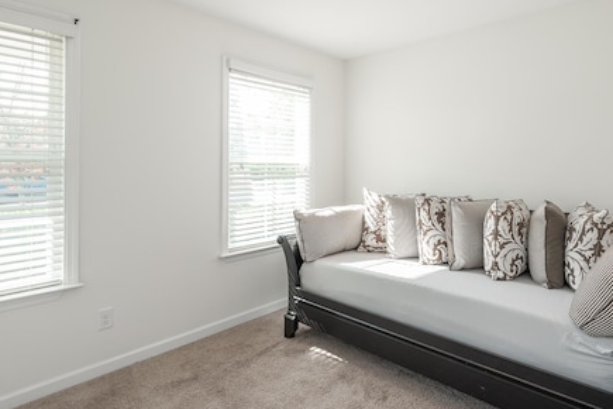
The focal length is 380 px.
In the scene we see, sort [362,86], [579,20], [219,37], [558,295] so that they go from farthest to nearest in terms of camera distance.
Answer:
[362,86] > [219,37] > [579,20] > [558,295]

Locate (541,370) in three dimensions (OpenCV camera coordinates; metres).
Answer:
(1.07, 0.75, 1.69)

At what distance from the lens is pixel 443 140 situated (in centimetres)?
322

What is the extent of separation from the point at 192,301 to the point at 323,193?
1.56 m

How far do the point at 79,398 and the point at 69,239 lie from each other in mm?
880

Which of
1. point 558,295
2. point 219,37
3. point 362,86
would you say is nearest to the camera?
point 558,295

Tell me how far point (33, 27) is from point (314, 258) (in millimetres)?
2201

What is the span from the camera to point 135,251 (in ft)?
8.97

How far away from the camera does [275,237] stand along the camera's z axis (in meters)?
3.55

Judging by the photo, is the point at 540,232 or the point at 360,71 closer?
the point at 540,232

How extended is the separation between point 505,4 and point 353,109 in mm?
1804

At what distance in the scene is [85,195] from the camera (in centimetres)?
248

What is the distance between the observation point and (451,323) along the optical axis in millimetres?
2052

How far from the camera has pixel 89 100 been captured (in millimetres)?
2437

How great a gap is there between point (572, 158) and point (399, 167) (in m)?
1.48

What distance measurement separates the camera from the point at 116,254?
2646 mm

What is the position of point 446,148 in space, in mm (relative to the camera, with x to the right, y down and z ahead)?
(1235, -493, 3206)

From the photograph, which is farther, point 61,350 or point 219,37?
point 219,37

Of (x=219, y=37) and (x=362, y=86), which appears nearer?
(x=219, y=37)

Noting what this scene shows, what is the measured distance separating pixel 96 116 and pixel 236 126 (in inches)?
40.0

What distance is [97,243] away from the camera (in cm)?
256

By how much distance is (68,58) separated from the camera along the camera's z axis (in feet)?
7.67

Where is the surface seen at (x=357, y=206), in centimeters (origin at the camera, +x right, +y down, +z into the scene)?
(45, 1, 326)
